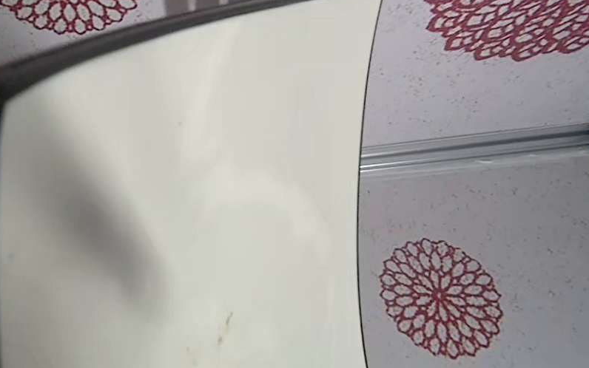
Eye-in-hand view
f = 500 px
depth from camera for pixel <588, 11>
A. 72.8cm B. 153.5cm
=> A. 72.8cm
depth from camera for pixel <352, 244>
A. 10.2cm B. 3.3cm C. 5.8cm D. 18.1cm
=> D. 18.1cm
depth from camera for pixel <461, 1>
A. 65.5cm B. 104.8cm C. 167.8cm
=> A. 65.5cm
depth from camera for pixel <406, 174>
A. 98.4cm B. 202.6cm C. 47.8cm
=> A. 98.4cm
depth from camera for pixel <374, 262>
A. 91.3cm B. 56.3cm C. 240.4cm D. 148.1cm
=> A. 91.3cm
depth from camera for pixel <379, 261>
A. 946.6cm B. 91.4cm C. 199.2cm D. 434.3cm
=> B. 91.4cm
